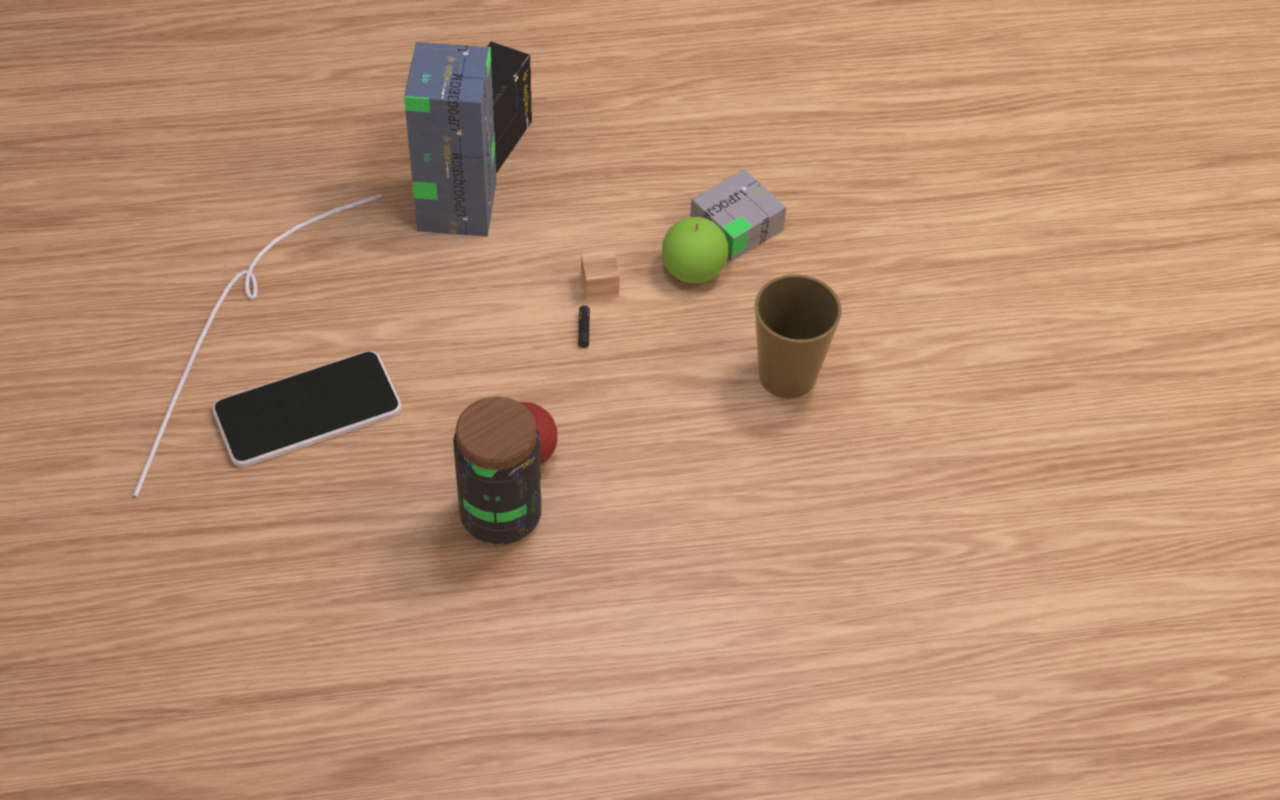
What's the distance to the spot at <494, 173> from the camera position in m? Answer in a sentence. The spot at <494, 173> sits about 1.86 m away.
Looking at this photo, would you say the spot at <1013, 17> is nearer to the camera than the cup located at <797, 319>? No.
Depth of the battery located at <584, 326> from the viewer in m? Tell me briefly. Approximately 1.77 m.
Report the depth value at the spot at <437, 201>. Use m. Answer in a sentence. The depth is 1.81 m.
